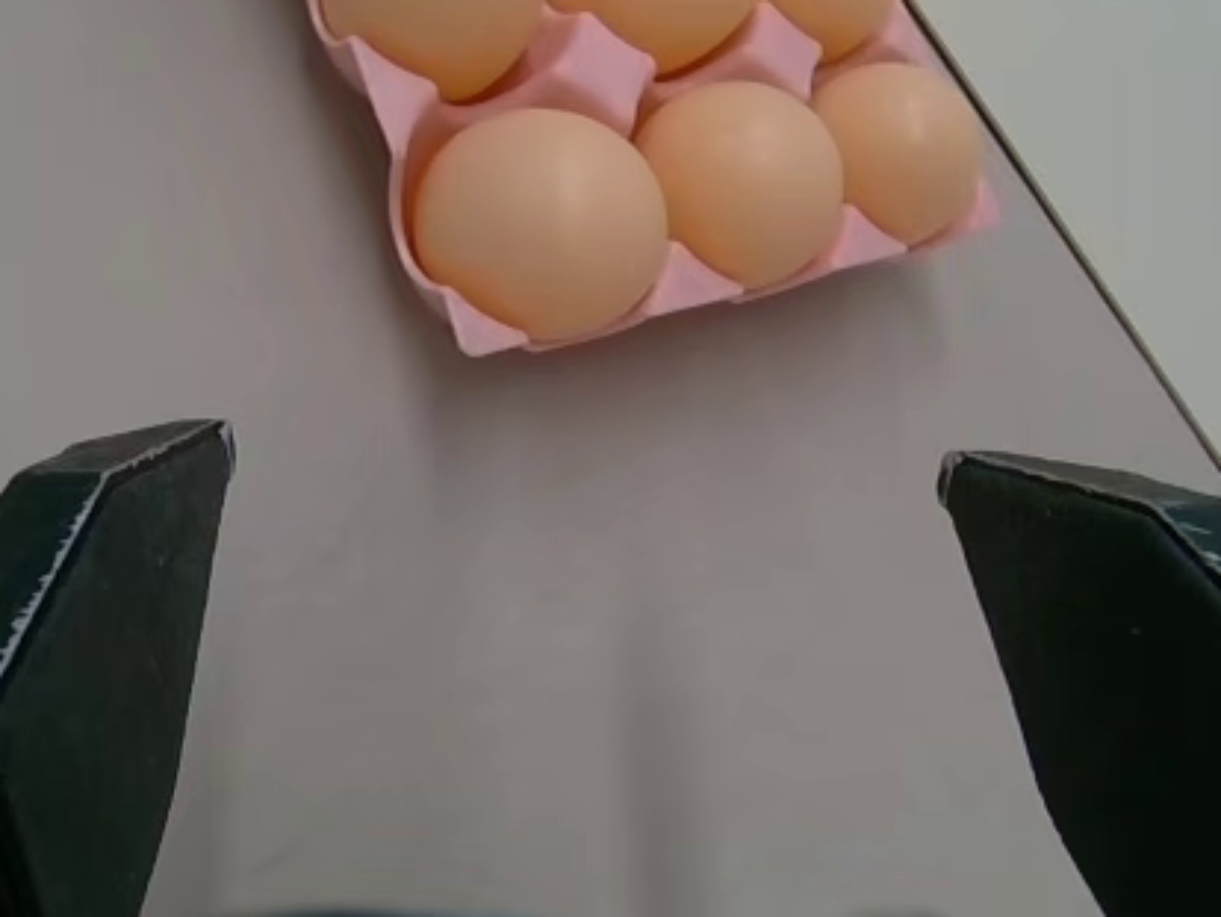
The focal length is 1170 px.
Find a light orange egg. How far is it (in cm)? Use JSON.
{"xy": [903, 128], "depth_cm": 22.8}
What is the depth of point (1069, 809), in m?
0.08
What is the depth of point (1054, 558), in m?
0.09
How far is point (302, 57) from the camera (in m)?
0.23
